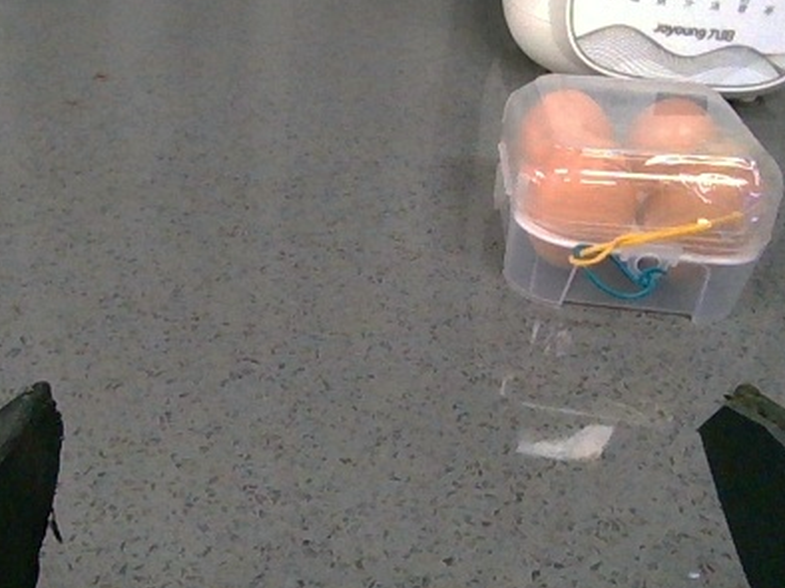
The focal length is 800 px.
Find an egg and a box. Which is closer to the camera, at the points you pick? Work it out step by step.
Egg: pixel (566, 120), depth ≈ 33.9 cm
Box: pixel (638, 196), depth ≈ 30.5 cm
Compare the depths: 30.5 < 33.9
Answer: box
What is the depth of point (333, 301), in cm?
32.5
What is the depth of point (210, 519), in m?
0.233
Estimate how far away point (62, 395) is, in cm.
27.3
